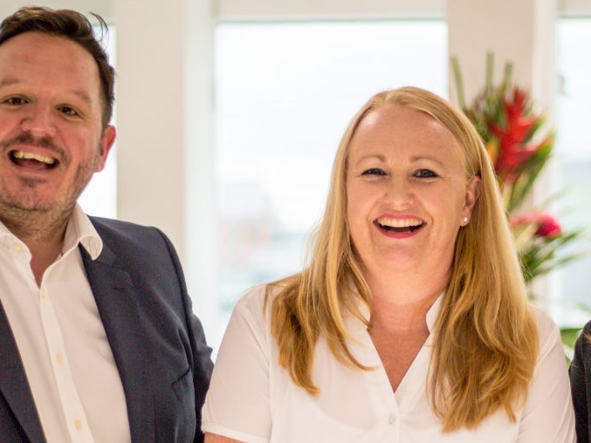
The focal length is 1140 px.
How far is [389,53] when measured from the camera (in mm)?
6496

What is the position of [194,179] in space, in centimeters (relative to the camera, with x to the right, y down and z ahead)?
(-55, -23, 628)

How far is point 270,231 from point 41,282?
474 cm

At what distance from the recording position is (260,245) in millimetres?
6678

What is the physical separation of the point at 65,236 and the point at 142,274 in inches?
6.2

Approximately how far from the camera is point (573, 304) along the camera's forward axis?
5.92 meters

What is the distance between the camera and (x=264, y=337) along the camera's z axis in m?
1.86

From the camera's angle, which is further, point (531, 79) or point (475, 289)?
point (531, 79)

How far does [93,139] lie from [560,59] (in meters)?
4.57

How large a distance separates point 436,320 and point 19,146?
761mm

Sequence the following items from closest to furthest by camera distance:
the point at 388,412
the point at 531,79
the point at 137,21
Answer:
the point at 388,412
the point at 531,79
the point at 137,21

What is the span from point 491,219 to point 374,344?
313 mm

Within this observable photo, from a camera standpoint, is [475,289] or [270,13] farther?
[270,13]

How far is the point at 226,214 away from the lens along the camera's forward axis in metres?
6.65

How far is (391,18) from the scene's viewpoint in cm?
642

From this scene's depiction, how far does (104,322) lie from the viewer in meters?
1.98

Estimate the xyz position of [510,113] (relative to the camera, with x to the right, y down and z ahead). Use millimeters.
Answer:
(809, -405, 4299)

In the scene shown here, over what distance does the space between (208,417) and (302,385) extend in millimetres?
165

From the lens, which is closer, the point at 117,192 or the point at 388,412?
the point at 388,412

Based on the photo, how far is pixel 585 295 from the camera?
20.5ft

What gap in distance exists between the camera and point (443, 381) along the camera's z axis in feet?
5.88

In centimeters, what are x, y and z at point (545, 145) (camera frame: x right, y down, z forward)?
(92, -28, 420)

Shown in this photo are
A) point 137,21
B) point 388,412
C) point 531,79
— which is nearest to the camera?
point 388,412
